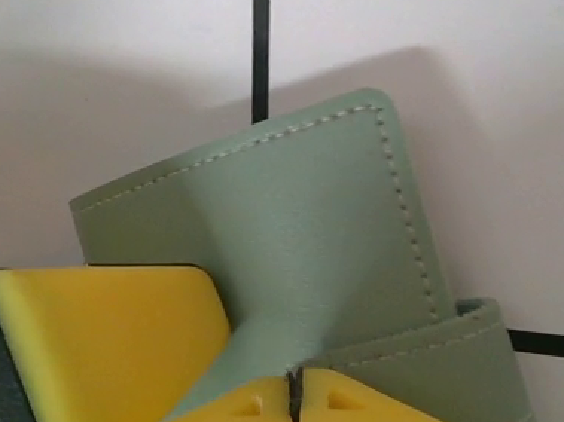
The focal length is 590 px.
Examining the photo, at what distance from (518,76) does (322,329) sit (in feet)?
0.187

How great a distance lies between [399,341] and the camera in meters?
0.099

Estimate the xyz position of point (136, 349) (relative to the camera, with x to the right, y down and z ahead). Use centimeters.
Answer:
(-2.3, 2.2, 9.4)

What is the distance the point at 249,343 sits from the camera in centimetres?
11.2

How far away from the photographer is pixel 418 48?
11.0cm

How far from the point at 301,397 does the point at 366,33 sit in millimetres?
70

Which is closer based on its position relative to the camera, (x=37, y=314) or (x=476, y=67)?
(x=37, y=314)

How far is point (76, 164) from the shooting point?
14.4 centimetres

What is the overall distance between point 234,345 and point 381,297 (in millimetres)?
31

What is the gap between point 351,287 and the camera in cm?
10.3

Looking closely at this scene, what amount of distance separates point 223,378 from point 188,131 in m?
0.054

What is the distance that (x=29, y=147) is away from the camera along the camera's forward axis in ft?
0.491

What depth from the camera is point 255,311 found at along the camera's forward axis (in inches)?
4.34

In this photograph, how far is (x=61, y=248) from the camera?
0.486 ft

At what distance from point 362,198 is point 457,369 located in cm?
3.3

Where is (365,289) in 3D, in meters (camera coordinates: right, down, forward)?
(0.014, 0.013, 0.102)

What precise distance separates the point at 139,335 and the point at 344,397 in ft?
0.115

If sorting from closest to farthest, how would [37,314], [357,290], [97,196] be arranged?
[37,314] → [357,290] → [97,196]

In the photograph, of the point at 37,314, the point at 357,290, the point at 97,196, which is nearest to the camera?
the point at 37,314

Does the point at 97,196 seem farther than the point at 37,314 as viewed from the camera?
Yes

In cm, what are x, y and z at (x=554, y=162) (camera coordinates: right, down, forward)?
(4.8, -0.9, 10.3)

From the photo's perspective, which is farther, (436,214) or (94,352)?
(436,214)

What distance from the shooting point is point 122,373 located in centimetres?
9.0
